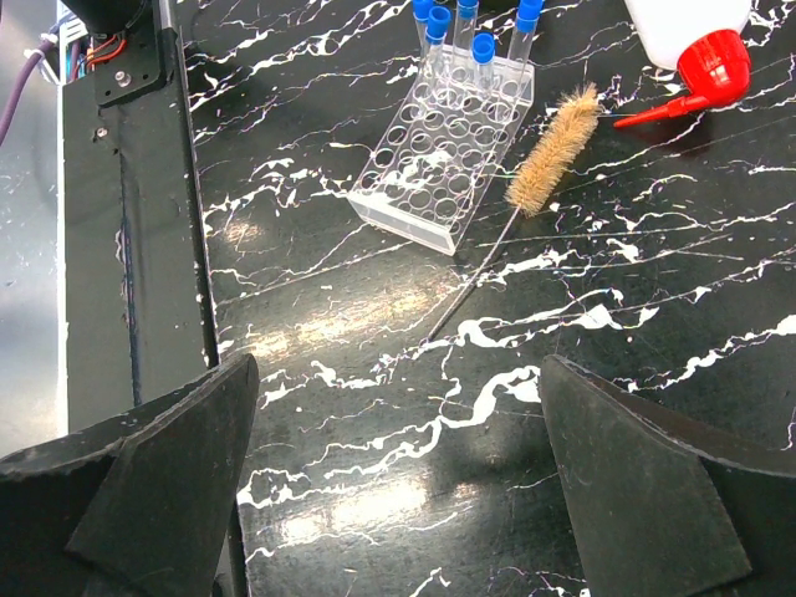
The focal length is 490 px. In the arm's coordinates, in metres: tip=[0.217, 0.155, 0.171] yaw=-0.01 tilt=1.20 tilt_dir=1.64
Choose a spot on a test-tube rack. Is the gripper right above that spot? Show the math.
Test-tube rack: at (435, 162)
Spot straight below the gripper: (454, 416)
Error right in the image ≈ -0.006 m
Error up in the image ≈ 0.180 m
Image right, in the arm's axes = (cos(yaw), sin(yaw)) = (cos(-0.01), sin(-0.01)) = (1.000, -0.010)
Image up, in the arm's axes = (-sin(yaw), cos(yaw)) = (0.010, 1.000)
Move = error right × image right + error up × image up = -0.006 × (1.000, -0.010) + 0.180 × (0.010, 1.000) = (-0.004, 0.180) m
Goal = tip + move = (0.217, 0.155) + (-0.004, 0.180) = (0.213, 0.335) m
Distance to move = √((-0.004)² + 0.180²) = 0.180 m
Lined up (within 0.02 m)? 0.180 ≥ 0.02, so no
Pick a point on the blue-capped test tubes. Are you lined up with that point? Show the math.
Blue-capped test tubes: at (480, 52)
Spot straight below the gripper: (454, 416)
Error right in the image ≈ 0.032 m
Error up in the image ≈ 0.190 m
Image right, in the arm's axes = (cos(yaw), sin(yaw)) = (cos(-0.01), sin(-0.01)) = (1.000, -0.010)
Image up, in the arm's axes = (-sin(yaw), cos(yaw)) = (0.010, 1.000)
Move = error right × image right + error up × image up = 0.032 × (1.000, -0.010) + 0.190 × (0.010, 1.000) = (0.034, 0.190) m
Goal = tip + move = (0.217, 0.155) + (0.034, 0.190) = (0.251, 0.345) m
Distance to move = √(0.034² + 0.190²) = 0.193 m
Lined up (within 0.02 m)? 0.193 ≥ 0.02, so no
